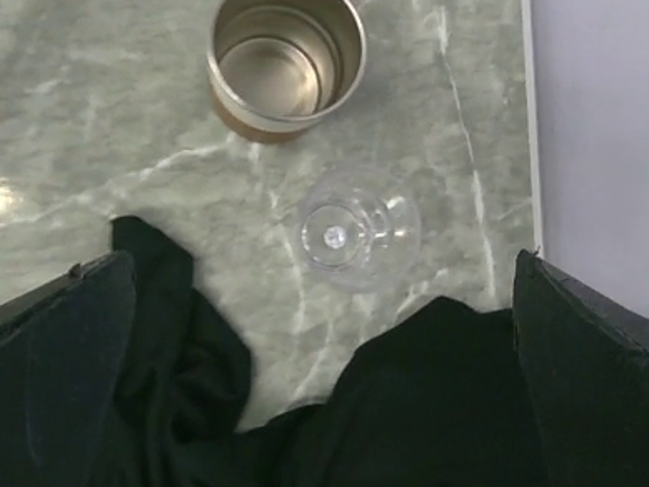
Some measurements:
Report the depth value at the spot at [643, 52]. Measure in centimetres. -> 36.0 centimetres
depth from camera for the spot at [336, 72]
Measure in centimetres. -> 35.6 centimetres
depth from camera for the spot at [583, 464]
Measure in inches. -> 4.1 inches
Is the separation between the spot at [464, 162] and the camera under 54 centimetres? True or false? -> true
